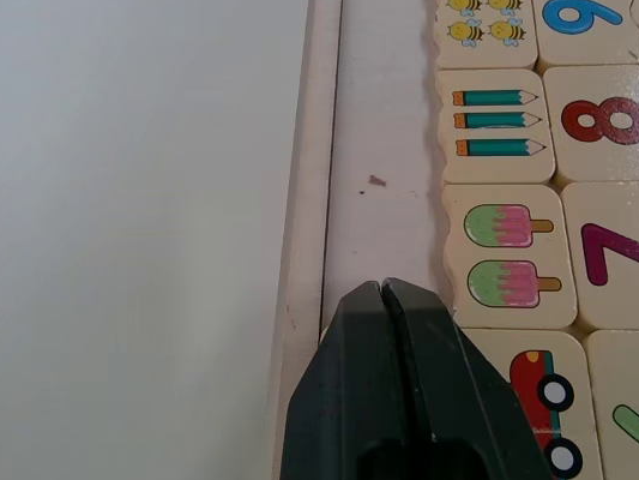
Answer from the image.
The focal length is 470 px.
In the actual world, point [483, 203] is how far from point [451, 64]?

around 4.3 cm

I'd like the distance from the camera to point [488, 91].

around 12.2 cm

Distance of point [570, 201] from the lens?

around 10.6 cm

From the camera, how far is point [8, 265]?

around 12.4 cm

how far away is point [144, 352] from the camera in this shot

around 11.0 cm

